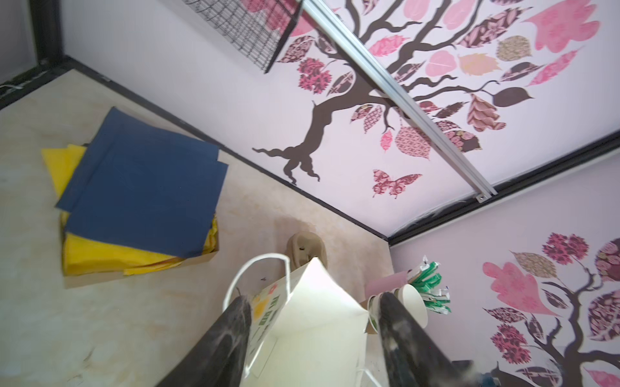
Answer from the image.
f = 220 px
Prompt: what is distance of the surface at (x=425, y=195) to the camera
[a] 402 mm
[b] 841 mm
Response: b

Prompt: what is distance of the white paper bag at pixel (x=319, y=328) to the camera
[a] 361 mm
[b] 640 mm
[c] 1135 mm
Response: a

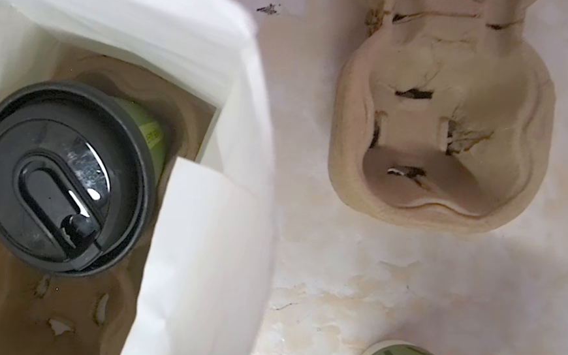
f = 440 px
Prompt: what is distance of the surface at (x=362, y=160) to the camera
[a] 260 mm
[b] 176 mm
Response: a

Prompt: what is distance of the surface at (x=482, y=309) to the camera
[a] 353 mm
[b] 195 mm
Response: a

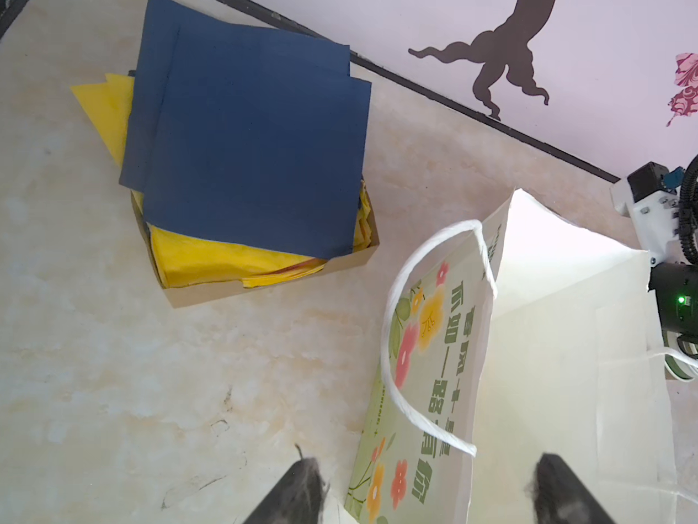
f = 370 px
Prompt: what is distance of the flowered side panel at pixel (x=422, y=355) to the camera
[a] 493 mm
[b] 290 mm
Response: b

Prompt: what is distance of the surface at (x=75, y=423) to the camera
[a] 638 mm
[b] 360 mm
Response: b

